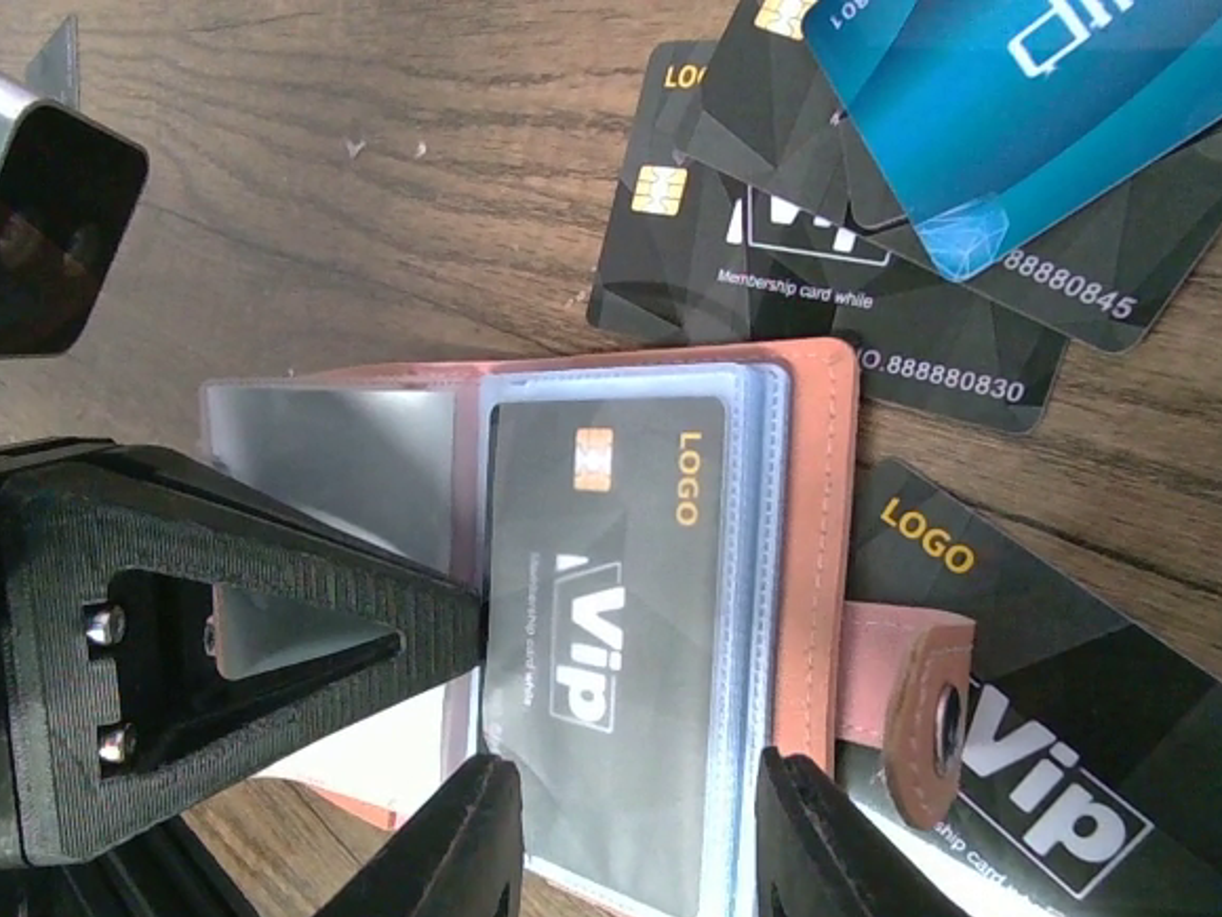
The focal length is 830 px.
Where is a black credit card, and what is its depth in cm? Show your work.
Position in the image: (601, 584)
Edges: (591, 883), (610, 400)
Size in the image = √((610 − 591)² + (883 − 400)²) = 483 px
True size ≈ 8.4 cm
Distance from the camera = focal length × true size ÷ size in the image = 830 × 8.4 ÷ 483 = 14.4 cm
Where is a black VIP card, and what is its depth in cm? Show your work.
Position in the image: (1130, 795)
Edges: (985, 876), (1151, 635)
Size in the image = √((1151 − 985)² + (876 − 635)²) = 293 px
True size ≈ 4.1 cm
Distance from the camera = focal length × true size ÷ size in the image = 830 × 4.1 ÷ 293 = 11.6 cm
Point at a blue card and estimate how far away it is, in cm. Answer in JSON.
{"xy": [999, 114], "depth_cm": 11.4}
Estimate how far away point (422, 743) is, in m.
0.167
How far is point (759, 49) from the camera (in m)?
0.139
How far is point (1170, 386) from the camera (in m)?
0.104
